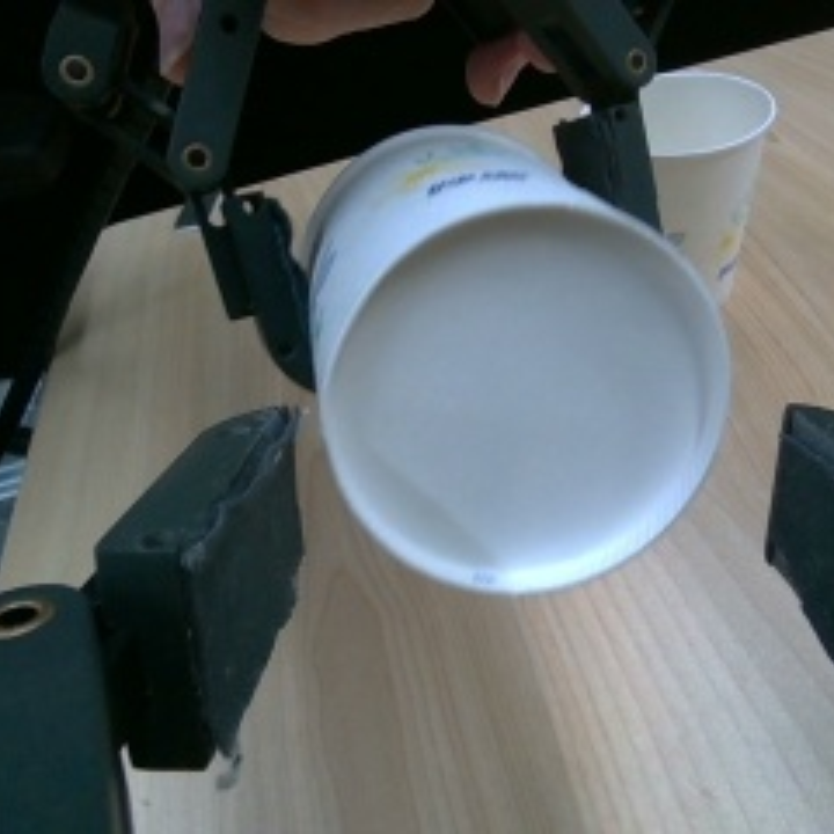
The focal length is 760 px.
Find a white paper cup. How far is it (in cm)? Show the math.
Location: (519, 338)
Edge pixels: (319, 377), (723, 335)
Apparent size = sqrt((723 - 319)**2 + (377 - 335)**2) = 406 px
Actual size ~ 5.2 cm
Distance from the camera = focal length * actual size / apparent size = 760 * 5.2 / 406 = 9.7 cm
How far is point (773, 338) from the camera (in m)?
0.303
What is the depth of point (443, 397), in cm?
9.9
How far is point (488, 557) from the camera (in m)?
0.105
